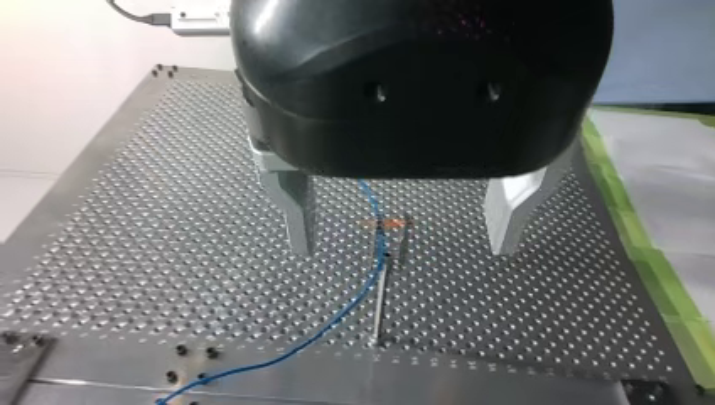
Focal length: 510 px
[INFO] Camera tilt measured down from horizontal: 37 deg
